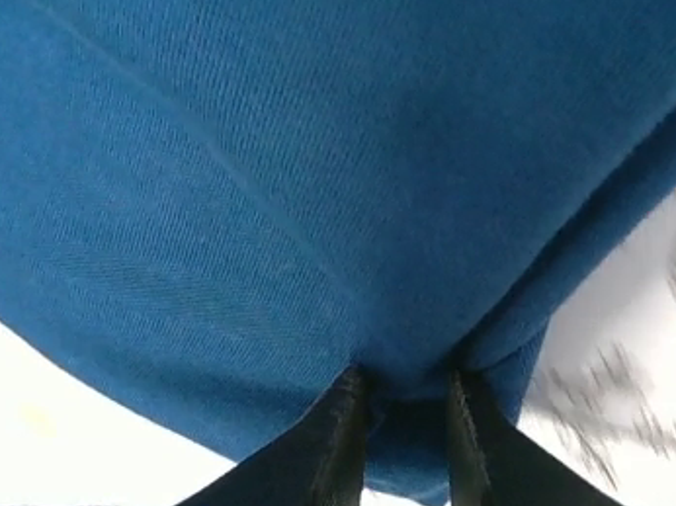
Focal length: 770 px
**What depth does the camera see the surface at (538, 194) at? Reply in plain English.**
11.4 cm, roughly.

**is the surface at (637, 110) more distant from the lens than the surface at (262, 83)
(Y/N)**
N.

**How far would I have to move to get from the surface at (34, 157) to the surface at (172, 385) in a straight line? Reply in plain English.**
Estimated: 5.7 cm.

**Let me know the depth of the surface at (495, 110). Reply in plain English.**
It's roughly 11.2 cm from the lens.

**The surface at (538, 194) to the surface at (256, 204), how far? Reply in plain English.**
I'd say 5.2 cm.

